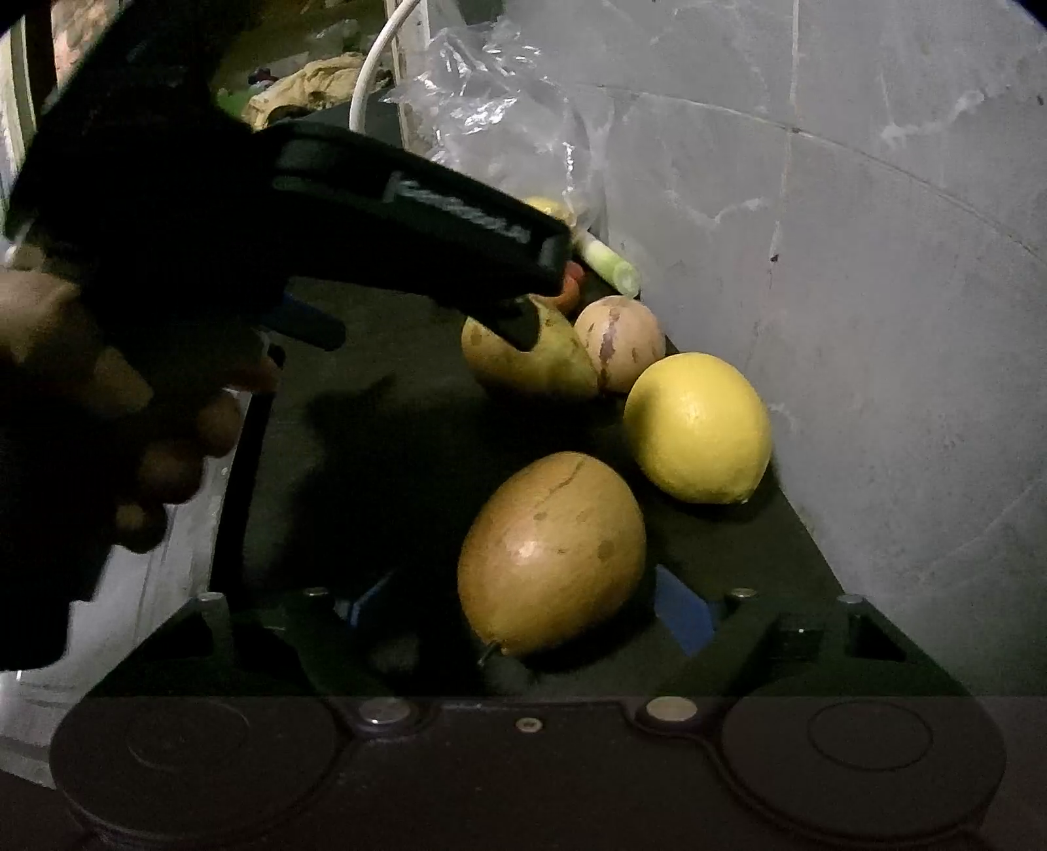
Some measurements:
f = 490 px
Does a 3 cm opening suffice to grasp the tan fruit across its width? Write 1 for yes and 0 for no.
0
